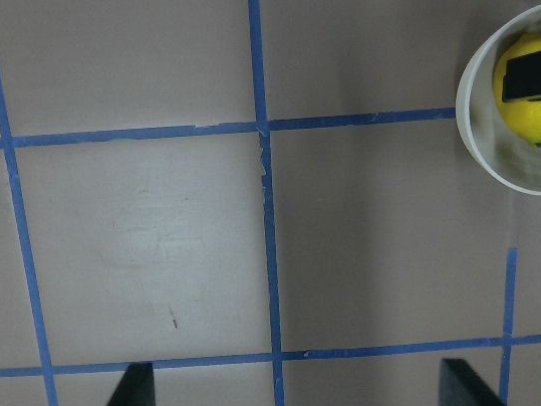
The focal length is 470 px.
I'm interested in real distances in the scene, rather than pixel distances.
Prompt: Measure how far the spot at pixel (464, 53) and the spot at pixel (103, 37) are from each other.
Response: Approximately 32.4 cm

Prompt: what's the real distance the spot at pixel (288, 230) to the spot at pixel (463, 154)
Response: Approximately 18.1 cm

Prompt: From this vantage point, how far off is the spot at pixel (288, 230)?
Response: Approximately 45.8 cm

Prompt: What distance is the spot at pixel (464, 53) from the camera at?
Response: Approximately 42.6 cm

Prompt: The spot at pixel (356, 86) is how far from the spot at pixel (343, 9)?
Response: Approximately 6.8 cm

